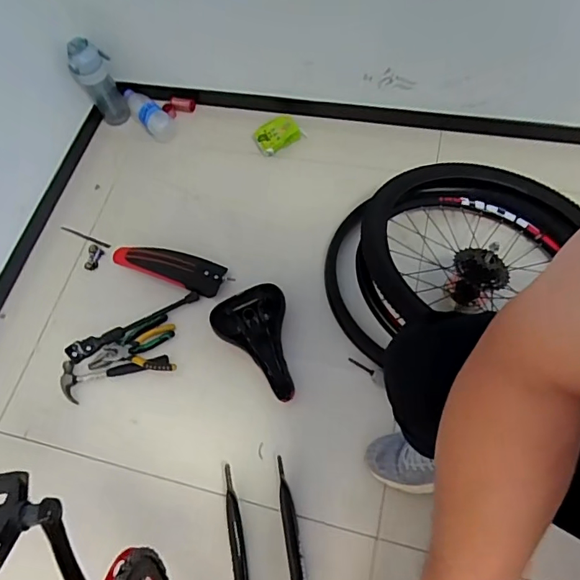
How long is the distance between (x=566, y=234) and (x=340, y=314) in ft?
1.627

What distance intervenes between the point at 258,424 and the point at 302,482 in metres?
0.135

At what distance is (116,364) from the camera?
3.284ft

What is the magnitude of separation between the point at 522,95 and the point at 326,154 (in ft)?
1.475

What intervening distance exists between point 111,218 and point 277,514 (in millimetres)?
772

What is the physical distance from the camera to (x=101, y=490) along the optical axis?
0.910 m

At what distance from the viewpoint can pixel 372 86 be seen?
114.5 cm

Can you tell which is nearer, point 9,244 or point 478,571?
point 478,571

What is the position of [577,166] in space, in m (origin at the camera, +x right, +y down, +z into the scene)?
(0.617, -0.266, 1.037)

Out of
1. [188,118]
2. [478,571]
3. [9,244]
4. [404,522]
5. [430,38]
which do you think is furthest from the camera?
[188,118]

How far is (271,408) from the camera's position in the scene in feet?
3.082

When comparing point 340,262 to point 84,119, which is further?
point 84,119

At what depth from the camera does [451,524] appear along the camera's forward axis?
0.352 meters

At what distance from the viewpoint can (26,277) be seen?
3.667 feet

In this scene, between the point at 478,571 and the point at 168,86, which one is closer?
the point at 478,571

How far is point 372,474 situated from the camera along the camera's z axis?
34.80 inches

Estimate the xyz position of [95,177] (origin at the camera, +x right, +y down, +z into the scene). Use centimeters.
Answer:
(-48.6, -28.2, 120.8)

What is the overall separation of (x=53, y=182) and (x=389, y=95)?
0.878 meters

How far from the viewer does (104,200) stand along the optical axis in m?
1.187

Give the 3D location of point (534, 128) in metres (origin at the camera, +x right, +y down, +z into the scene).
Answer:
(0.537, -0.355, 1.060)

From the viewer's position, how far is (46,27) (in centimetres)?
98.4

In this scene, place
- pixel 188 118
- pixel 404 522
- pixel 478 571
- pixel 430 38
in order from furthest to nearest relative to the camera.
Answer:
1. pixel 188 118
2. pixel 430 38
3. pixel 404 522
4. pixel 478 571

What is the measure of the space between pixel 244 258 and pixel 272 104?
16.69 inches
